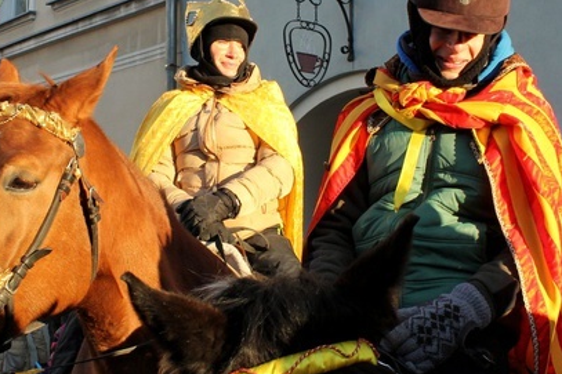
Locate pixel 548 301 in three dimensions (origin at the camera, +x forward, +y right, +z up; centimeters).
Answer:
(272, 72, -31)

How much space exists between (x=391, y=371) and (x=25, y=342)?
8.14 m

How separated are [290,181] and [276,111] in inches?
14.4

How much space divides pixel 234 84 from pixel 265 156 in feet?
1.14

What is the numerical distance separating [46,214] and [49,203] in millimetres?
32

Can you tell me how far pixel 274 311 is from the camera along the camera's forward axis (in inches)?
78.2

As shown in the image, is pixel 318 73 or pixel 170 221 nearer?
pixel 170 221

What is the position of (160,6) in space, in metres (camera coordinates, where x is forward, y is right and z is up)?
(11.94, -1.45, 2.18)

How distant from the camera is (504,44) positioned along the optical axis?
9.67 ft

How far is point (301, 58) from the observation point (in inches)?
384

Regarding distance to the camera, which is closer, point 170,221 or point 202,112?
point 170,221

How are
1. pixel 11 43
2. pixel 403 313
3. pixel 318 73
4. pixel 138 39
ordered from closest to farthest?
pixel 403 313 → pixel 318 73 → pixel 138 39 → pixel 11 43

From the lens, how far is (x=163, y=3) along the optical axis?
1188 cm

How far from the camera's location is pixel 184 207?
141 inches

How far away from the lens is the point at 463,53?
290 cm

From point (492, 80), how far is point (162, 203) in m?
1.10

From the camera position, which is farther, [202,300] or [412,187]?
[412,187]

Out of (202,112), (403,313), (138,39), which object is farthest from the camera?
(138,39)

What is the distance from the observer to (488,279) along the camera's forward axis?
262 cm

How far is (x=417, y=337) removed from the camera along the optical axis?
2411mm

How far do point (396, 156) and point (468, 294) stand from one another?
1.80 ft

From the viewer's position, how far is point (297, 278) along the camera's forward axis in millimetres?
2094

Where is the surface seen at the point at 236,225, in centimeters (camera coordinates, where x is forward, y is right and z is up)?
(392, -17, -15)
